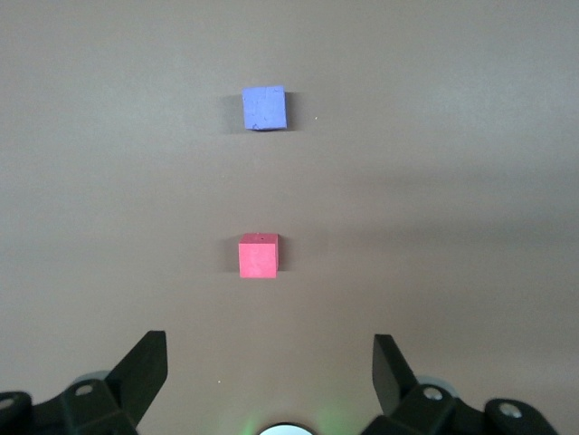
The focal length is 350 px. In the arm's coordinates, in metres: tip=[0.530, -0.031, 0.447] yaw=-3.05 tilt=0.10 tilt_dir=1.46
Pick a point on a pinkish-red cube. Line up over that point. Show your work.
Pinkish-red cube: pixel (258, 248)
Spot straight below the gripper: (291, 208)
Offset right in the picture ≈ -0.054 m
Offset up in the picture ≈ -0.055 m
Picture right, in the arm's axes = (cos(yaw), sin(yaw)) = (cos(-3.05), sin(-3.05)) = (-0.996, -0.091)
Picture up, in the arm's axes = (-sin(yaw), cos(yaw)) = (0.091, -0.996)
Move = offset right * picture right + offset up * picture up = -0.054 * (-0.996, -0.091) + (-0.055) * (0.091, -0.996) = (0.049, 0.060) m
New position = tip + move = (0.530, -0.031) + (0.049, 0.060) = (0.579, 0.029) m
Length of the move = sqrt(0.049^2 + 0.060^2) = 0.077 m
Lined up before moving (within 0.02 m)? 0.077 >= 0.02, so no
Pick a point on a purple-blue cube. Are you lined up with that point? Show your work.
Purple-blue cube: pixel (264, 103)
Spot straight below the gripper: (291, 208)
Offset right in the picture ≈ -0.035 m
Offset up in the picture ≈ 0.167 m
Picture right, in the arm's axes = (cos(yaw), sin(yaw)) = (cos(-3.05), sin(-3.05)) = (-0.996, -0.091)
Picture up, in the arm's axes = (-sin(yaw), cos(yaw)) = (0.091, -0.996)
Move = offset right * picture right + offset up * picture up = -0.035 * (-0.996, -0.091) + 0.167 * (0.091, -0.996) = (0.050, -0.163) m
New position = tip + move = (0.530, -0.031) + (0.050, -0.163) = (0.580, -0.194) m
Length of the move = sqrt(0.050^2 + (-0.163)^2) = 0.170 m
Lined up (within 0.02 m)? 0.170 >= 0.02, so no
